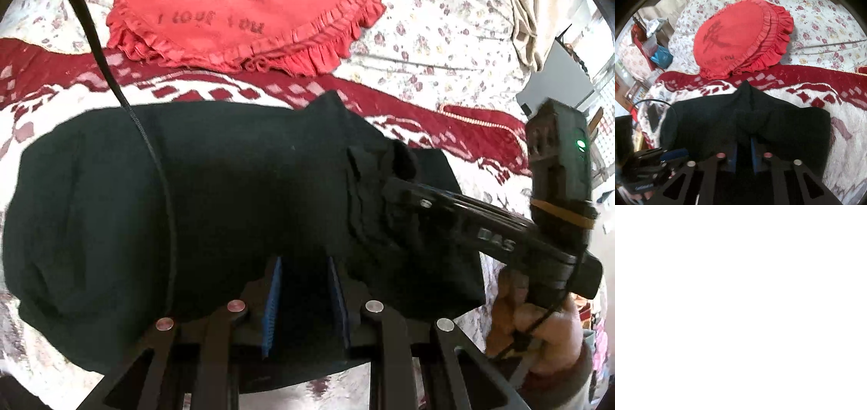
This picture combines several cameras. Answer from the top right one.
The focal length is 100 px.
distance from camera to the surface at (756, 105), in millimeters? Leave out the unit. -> 153
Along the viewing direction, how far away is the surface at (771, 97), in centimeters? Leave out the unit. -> 15.3
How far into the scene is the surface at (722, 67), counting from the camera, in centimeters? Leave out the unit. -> 28.7
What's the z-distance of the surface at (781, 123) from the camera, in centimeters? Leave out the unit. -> 11.0
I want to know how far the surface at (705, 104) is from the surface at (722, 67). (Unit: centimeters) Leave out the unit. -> 15.8
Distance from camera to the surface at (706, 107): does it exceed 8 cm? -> Yes
